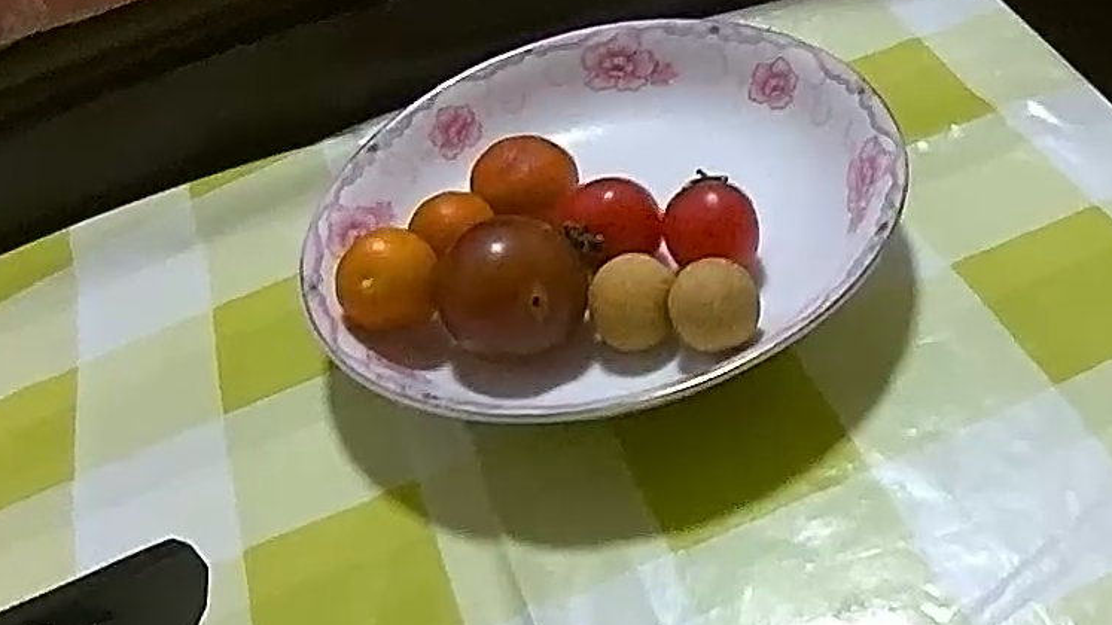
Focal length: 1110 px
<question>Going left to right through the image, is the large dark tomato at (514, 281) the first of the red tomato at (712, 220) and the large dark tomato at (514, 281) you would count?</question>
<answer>Yes.</answer>
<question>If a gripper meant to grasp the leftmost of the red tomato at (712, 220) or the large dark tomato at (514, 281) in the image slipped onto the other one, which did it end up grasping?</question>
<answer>The red tomato.</answer>
